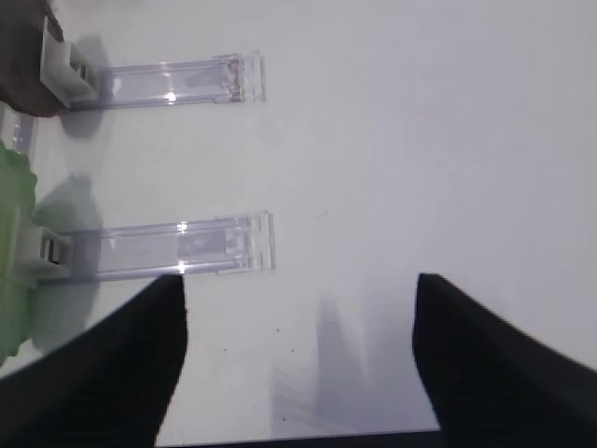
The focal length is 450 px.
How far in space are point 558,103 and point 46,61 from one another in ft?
1.14

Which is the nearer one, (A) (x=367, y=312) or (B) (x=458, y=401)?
(B) (x=458, y=401)

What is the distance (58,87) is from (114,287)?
0.14 metres

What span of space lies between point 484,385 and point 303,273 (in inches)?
8.25

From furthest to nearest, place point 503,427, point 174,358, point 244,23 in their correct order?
point 244,23 > point 174,358 > point 503,427

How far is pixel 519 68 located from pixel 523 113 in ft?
0.12

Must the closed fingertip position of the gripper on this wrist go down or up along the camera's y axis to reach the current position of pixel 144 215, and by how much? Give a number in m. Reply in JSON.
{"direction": "up", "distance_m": 0.022}

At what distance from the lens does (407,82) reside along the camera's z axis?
1.099 ft

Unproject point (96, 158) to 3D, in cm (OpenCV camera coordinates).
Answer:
(-14.2, -3.6, 31.8)

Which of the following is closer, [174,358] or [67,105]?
[174,358]

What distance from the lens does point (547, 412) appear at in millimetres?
62

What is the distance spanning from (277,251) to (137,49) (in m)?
0.19

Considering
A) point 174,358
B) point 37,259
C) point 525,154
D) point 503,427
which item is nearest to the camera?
point 503,427

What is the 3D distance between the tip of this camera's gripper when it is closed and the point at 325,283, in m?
0.17

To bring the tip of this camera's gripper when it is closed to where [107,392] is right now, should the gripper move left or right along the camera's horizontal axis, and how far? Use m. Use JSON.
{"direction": "left", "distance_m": 0.031}

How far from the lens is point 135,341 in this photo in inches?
3.47

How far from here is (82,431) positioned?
6.7 cm

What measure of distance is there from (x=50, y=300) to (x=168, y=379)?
21.7 cm

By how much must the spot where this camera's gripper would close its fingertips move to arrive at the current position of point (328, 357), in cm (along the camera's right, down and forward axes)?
(1.7, 6.3, 15.0)

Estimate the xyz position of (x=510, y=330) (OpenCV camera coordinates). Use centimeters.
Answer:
(4.1, 2.4, 8.9)

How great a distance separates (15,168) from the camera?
261mm

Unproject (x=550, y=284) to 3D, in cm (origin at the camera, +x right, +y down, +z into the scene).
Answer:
(15.5, 4.6, 28.6)

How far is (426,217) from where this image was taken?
0.30 metres

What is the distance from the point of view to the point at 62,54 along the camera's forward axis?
0.29 metres

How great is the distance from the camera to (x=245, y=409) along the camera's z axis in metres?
0.26

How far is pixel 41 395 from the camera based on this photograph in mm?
65

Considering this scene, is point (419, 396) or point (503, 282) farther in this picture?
point (503, 282)
